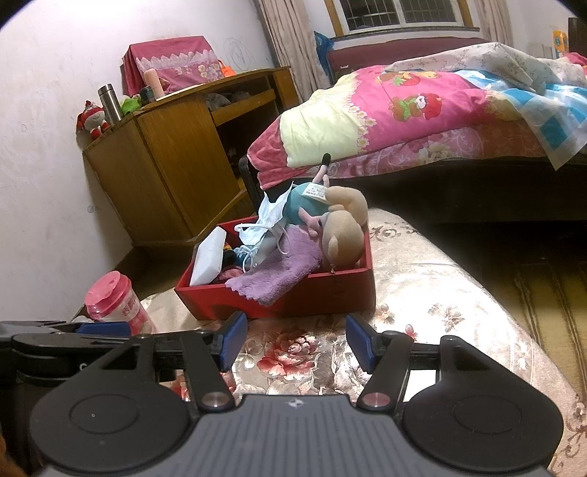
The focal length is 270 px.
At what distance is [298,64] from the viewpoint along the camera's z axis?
227.1 cm

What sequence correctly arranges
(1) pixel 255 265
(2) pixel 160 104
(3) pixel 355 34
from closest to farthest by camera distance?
(1) pixel 255 265
(2) pixel 160 104
(3) pixel 355 34

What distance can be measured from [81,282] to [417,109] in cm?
129.3

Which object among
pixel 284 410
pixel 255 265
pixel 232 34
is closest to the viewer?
pixel 284 410

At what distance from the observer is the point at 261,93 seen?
4.232 feet

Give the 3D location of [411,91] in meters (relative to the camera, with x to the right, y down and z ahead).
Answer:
(0.235, -0.333, 0.445)

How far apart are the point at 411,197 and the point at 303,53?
252.3 cm

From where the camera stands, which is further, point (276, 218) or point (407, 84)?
point (407, 84)

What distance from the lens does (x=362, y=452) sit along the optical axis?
0.130 feet

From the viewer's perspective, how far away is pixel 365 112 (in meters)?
0.476

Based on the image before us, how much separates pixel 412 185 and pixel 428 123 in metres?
0.143

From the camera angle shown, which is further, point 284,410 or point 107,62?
point 107,62

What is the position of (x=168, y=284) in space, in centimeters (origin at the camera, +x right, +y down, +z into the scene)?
(-50.9, 11.8, 100.9)

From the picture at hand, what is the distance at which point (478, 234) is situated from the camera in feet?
2.101

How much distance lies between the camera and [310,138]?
0.530m

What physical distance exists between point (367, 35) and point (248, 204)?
2442 millimetres

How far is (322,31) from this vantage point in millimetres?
2197

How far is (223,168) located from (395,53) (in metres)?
2.203

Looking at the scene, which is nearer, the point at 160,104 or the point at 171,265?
the point at 160,104

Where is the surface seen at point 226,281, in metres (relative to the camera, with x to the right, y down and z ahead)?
(-0.092, 0.035, 0.354)

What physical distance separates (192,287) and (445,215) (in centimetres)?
53.7

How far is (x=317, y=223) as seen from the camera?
372 millimetres

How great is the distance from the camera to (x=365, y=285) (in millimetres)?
313
